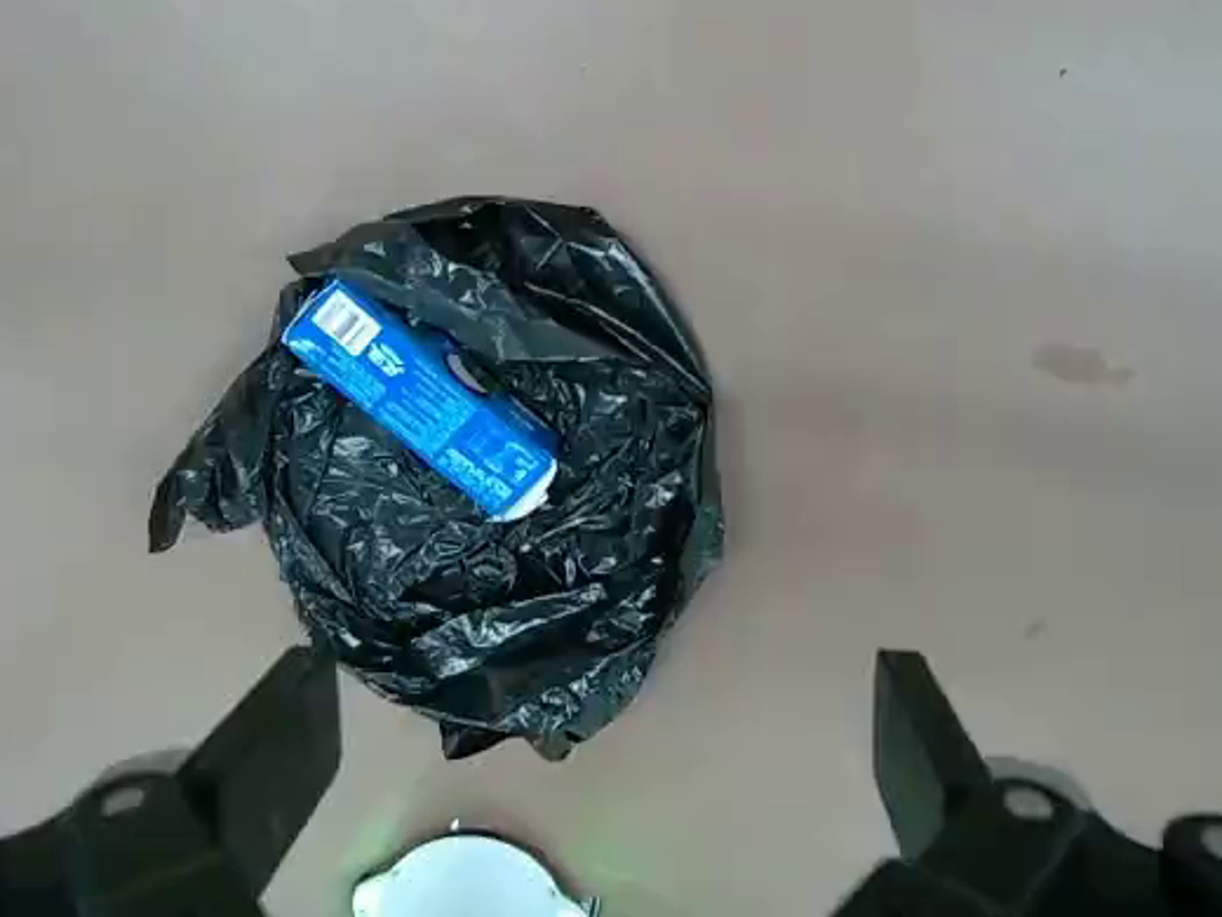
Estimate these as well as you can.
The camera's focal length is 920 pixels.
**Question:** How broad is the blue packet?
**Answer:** 6.1 centimeters

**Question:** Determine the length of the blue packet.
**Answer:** 18.6 centimeters

